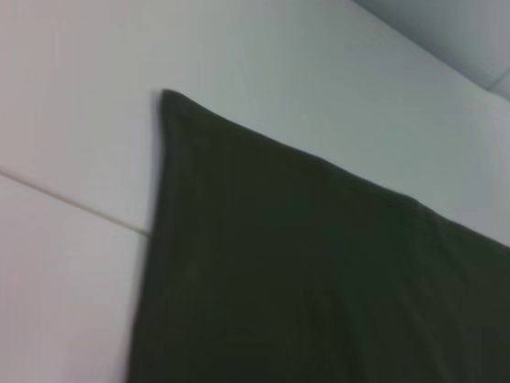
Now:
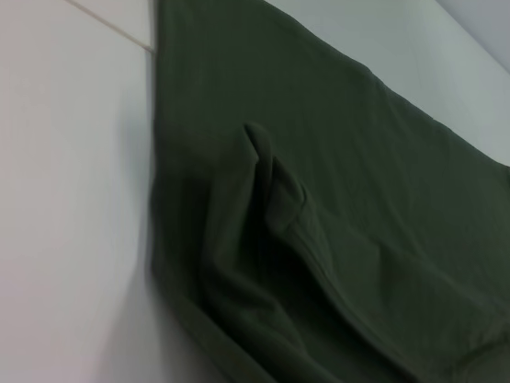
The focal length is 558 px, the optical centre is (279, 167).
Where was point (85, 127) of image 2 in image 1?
[49, 347]
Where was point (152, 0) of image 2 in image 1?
[155, 174]
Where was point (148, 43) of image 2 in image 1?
[143, 226]
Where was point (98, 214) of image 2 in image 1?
out of view
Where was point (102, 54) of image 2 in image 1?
[85, 251]
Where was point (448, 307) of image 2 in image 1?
out of view
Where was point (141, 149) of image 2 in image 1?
[116, 362]
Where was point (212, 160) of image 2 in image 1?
[203, 360]
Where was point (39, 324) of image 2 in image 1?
out of view
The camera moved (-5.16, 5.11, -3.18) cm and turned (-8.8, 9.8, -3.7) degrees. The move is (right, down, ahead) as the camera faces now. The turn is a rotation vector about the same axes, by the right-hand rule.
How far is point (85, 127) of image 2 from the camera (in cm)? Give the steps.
Match in image 1: (49, 347)
Lens distortion: small
With the camera's turn undone = (49, 347) rotated by (8.8, -9.8, 3.7) degrees = (-71, 249)
Disparity in x = -71 - 85 = -156 px
Pixels from centre = -71 - 279 = -350 px
Depth = (focal length · move right - pixels from centre · move ahead) / disparity = (558 · (-5.16) - (-350) · (-3.18)) / (-156) = (-2879.28 - 1113) / (-156) = -3992.28 / (-156) = 25.6 cm
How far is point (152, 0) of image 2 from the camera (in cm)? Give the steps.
Match in image 1: (155, 174)
Lens distortion: small
With the camera's turn undone = (155, 174) rotated by (8.8, -9.8, 3.7) degrees = (50, 74)
Disparity in x = 50 - 152 = -102 px
Pixels from centre = 50 - 279 = -229 px
Depth = (focal length · move right - pixels from centre · move ahead) / disparity = (558 · (-5.16) - (-229) · (-3.18)) / (-102) = (-2879.28 - 728.22) / (-102) = -3607.5 / (-102) = 35.4 cm
